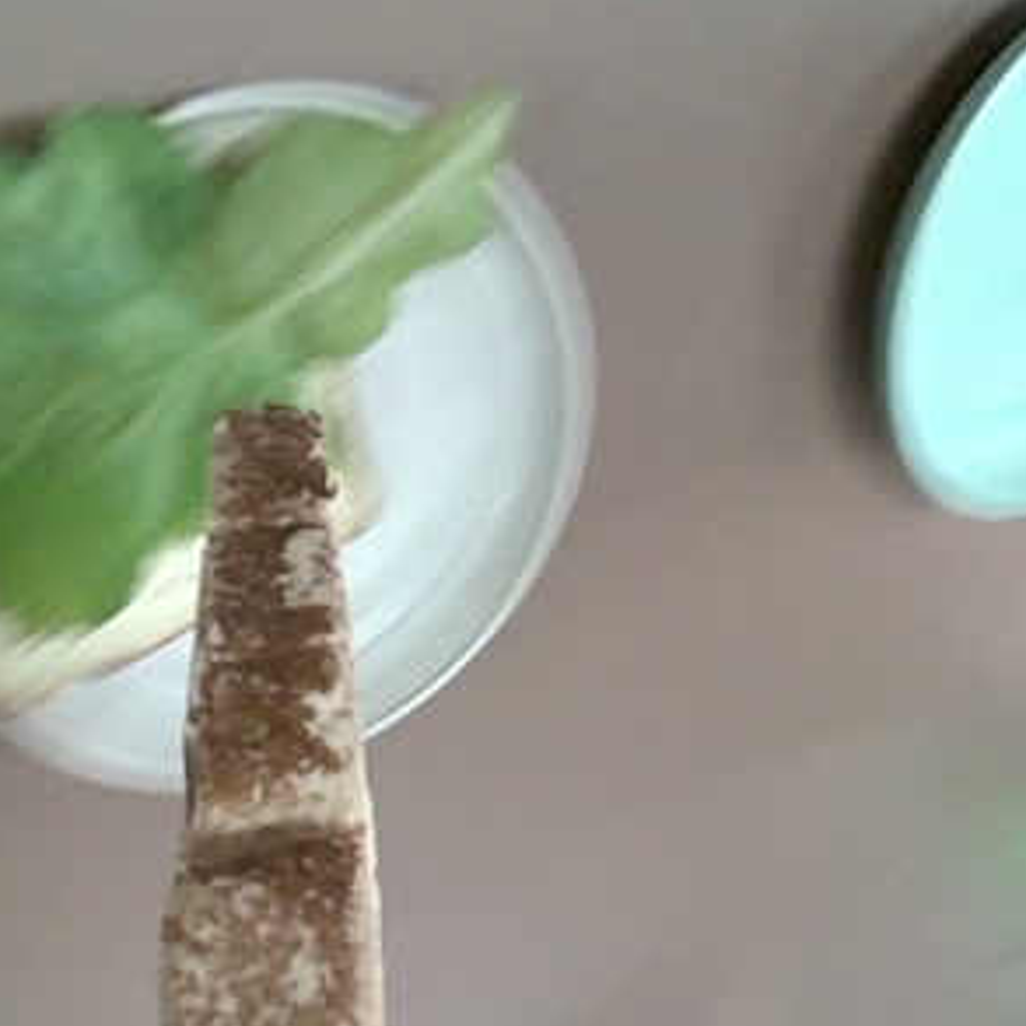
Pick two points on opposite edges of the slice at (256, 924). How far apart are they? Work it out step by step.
True size ~ 1.9 cm
Opposite edges: (162, 924), (379, 924)
Size in pixels = 379 - 162 = 217 px
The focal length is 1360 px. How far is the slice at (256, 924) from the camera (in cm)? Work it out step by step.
Distance from the camera = focal length * true size / size in pixels = 1360 * 1.9 / 217 = 11.9 cm
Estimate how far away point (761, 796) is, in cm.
58.6
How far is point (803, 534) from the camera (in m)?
0.521
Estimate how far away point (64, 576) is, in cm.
31.9
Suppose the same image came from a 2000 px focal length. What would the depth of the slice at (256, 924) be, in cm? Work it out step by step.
Distance from the camera = focal length * true size / size in pixels = 2000 * 1.9 / 217 = 17.5 cm
